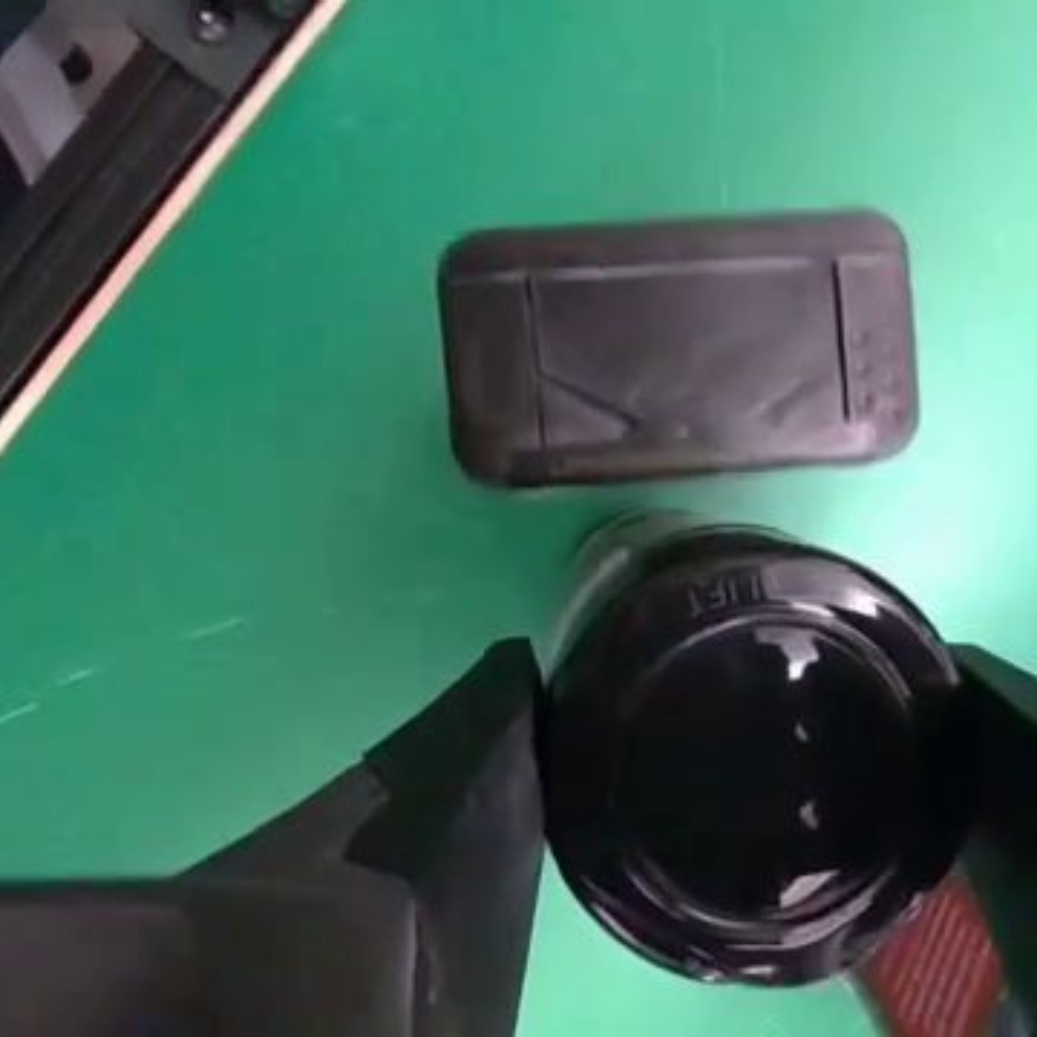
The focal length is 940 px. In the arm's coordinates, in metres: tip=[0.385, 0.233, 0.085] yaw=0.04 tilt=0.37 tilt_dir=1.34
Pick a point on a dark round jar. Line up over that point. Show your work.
Dark round jar: at (753, 741)
Where the gripper would land: (751, 682)
Offset right in the picture ≈ -0.004 m
Offset up in the picture ≈ -0.003 m
Picture right, in the arm's axes = (cos(yaw), sin(yaw)) = (cos(0.04), sin(0.04)) = (0.999, 0.040)
Picture up, in the arm's axes = (-sin(yaw), cos(yaw)) = (-0.040, 0.999)
Move = offset right * picture right + offset up * picture up = -0.004 * (0.999, 0.040) + (-0.003) * (-0.040, 0.999) = (-0.004, -0.003) m
New position = tip + move = (0.385, 0.233) + (-0.004, -0.003) = (0.381, 0.230) m
Distance to move = sqrt((-0.004)^2 + (-0.003)^2) = 0.005 m
Lined up to begin with (within 0.02 m)? 0.005 < 0.02, so yes
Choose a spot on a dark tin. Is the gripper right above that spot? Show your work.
Dark tin: at (675, 349)
Where the gripper would land: (751, 682)
Offset right in the picture ≈ -0.010 m
Offset up in the picture ≈ 0.037 m
Picture right, in the arm's axes = (cos(yaw), sin(yaw)) = (cos(0.04), sin(0.04)) = (0.999, 0.040)
Picture up, in the arm's axes = (-sin(yaw), cos(yaw)) = (-0.040, 0.999)
Move = offset right * picture right + offset up * picture up = -0.010 * (0.999, 0.040) + 0.037 * (-0.040, 0.999) = (-0.011, 0.037) m
New position = tip + move = (0.385, 0.233) + (-0.011, 0.037) = (0.374, 0.270) m
Distance to move = sqrt((-0.011)^2 + 0.037^2) = 0.039 m
Lined up (within 0.02 m)? 0.039 >= 0.02, so no
